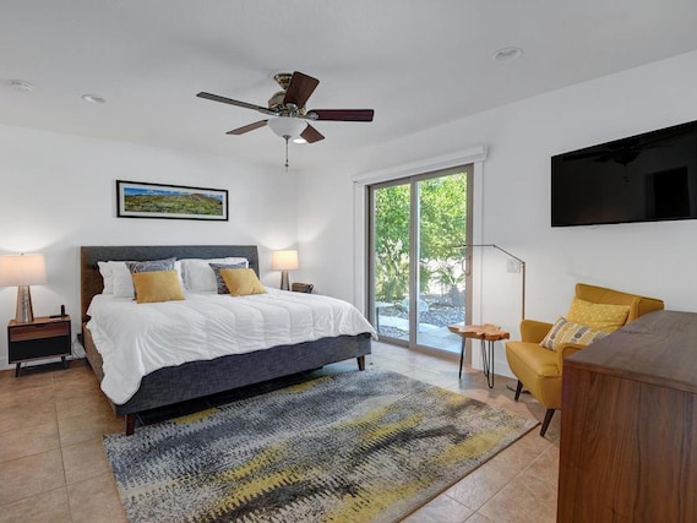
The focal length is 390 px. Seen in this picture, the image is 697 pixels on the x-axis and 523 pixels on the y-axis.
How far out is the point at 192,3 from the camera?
6.70ft

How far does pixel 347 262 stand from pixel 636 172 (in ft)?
11.0

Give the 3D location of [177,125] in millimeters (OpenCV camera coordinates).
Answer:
(-1789, -1416, 4027)

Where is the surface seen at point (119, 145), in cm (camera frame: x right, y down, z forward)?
(-271, -138, 456)

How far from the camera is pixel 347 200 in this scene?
5.35 m

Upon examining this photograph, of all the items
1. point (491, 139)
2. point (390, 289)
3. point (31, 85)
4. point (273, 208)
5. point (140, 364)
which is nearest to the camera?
point (140, 364)

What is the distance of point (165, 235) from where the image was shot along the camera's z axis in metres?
4.93

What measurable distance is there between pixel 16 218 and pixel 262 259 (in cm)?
290

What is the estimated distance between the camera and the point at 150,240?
482 cm

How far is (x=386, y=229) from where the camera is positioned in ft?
16.3

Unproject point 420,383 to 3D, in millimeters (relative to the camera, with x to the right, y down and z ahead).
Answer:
(637, 1086, 3488)

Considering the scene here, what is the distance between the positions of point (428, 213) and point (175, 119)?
9.32 ft

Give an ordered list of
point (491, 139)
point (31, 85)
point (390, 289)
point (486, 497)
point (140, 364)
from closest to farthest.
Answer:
1. point (486, 497)
2. point (140, 364)
3. point (31, 85)
4. point (491, 139)
5. point (390, 289)

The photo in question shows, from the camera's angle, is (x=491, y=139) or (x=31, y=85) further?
(x=491, y=139)

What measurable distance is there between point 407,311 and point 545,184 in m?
2.11

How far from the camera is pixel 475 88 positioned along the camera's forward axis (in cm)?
322

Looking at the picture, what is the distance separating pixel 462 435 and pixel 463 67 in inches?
100

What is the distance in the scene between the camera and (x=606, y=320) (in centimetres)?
263

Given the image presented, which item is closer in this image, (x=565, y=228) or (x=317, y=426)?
(x=317, y=426)

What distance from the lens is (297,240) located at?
6.23 metres

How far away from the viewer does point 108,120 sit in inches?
151

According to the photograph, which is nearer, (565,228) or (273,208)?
(565,228)

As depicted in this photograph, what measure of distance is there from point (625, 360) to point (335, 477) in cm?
155
